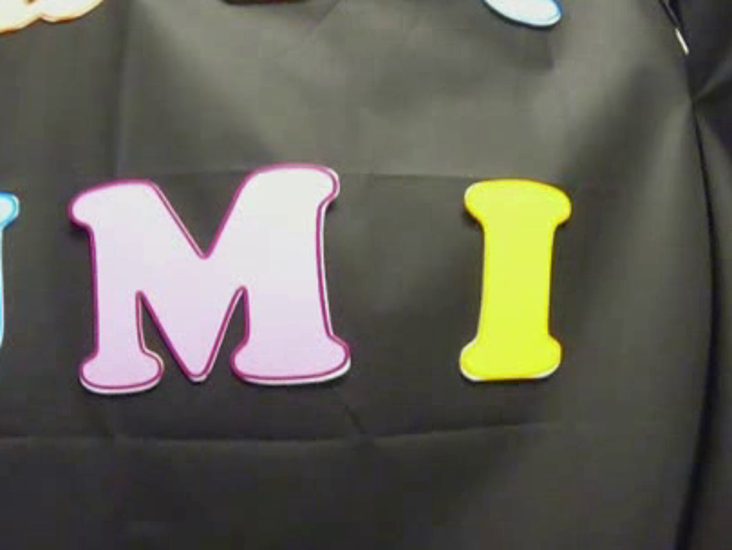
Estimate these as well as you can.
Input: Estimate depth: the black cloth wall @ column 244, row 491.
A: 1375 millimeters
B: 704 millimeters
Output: B
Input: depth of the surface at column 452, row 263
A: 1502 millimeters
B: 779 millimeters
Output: B
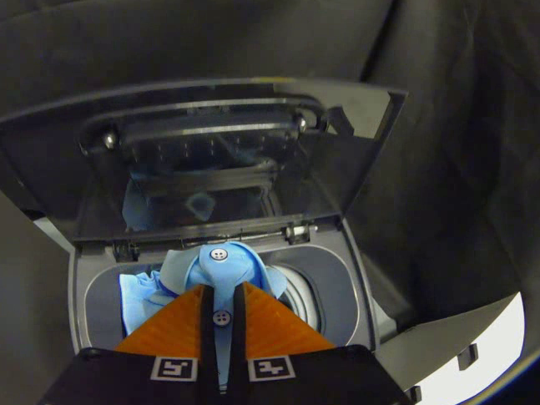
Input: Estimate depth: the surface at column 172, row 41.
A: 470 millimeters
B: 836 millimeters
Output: A
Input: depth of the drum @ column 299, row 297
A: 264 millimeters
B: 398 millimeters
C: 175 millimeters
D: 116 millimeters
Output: B
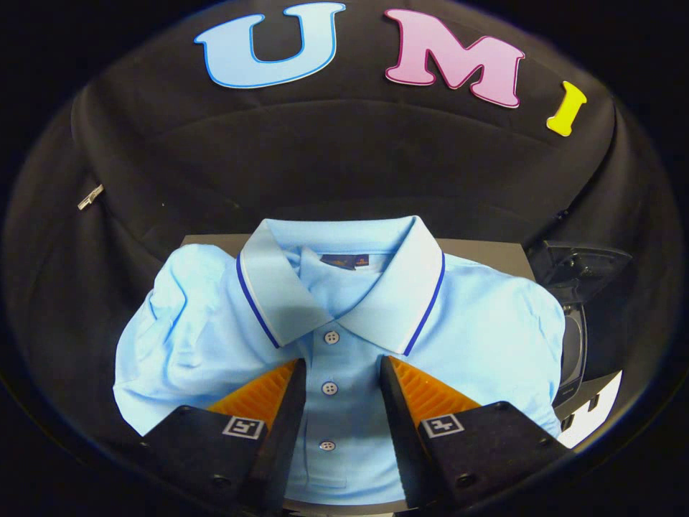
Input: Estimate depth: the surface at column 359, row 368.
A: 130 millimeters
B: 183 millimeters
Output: A
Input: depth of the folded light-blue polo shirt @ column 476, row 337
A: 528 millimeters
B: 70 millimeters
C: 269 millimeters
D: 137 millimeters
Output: D
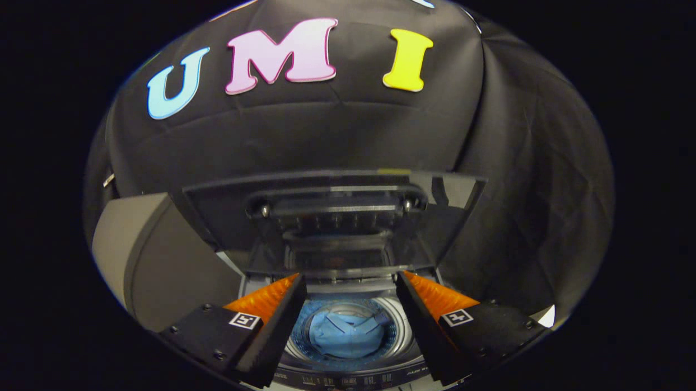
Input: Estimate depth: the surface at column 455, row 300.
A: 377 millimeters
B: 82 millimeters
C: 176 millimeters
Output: B
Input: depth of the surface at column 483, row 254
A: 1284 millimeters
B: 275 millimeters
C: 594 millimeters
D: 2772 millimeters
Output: C
